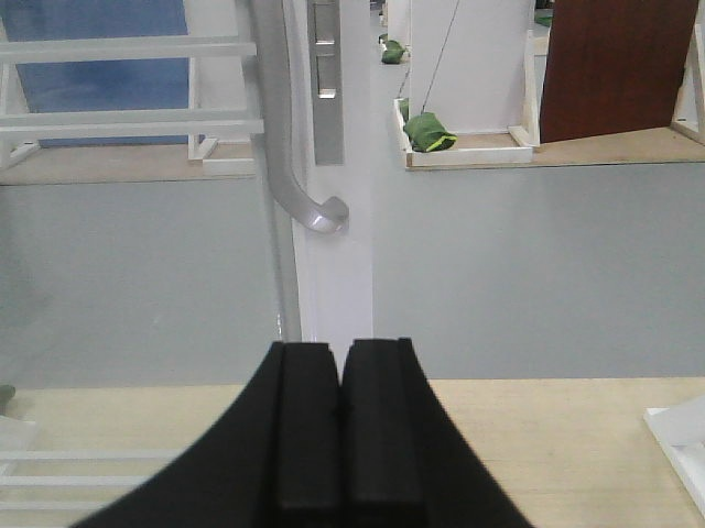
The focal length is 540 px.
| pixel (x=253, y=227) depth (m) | 0.527 |
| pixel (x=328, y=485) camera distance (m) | 0.076 |
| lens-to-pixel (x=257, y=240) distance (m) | 0.534 |
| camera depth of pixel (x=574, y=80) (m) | 2.896 |
